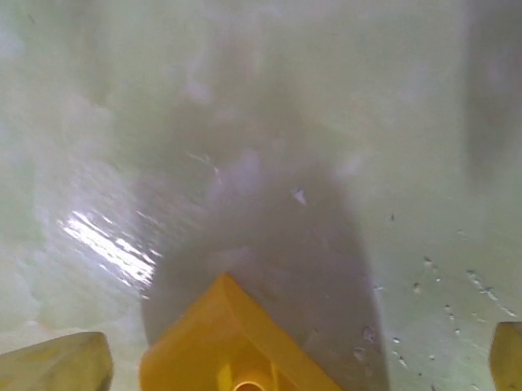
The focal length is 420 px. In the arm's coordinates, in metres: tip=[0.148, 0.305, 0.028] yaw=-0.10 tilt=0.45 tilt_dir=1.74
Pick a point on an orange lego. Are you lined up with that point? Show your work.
Orange lego: at (225, 377)
Going straight down, the gripper lands at: (308, 321)
Error right in the image ≈ -0.016 m
Error up in the image ≈ -0.007 m
Image right, in the arm's axes = (cos(yaw), sin(yaw)) = (cos(-0.10), sin(-0.10)) = (0.995, -0.100)
Image up, in the arm's axes = (-sin(yaw), cos(yaw)) = (0.100, 0.995)
Move = error right × image right + error up × image up = -0.016 × (0.995, -0.100) + (-0.007) × (0.100, 0.995) = (-0.017, -0.005) m
New position = tip + move = (0.148, 0.305) + (-0.017, -0.005) = (0.131, 0.300) m
Length of the move = √((-0.017)² + (-0.005)²) = 0.018 m
Lined up (within 0.02 m)? 0.018 < 0.02, so yes
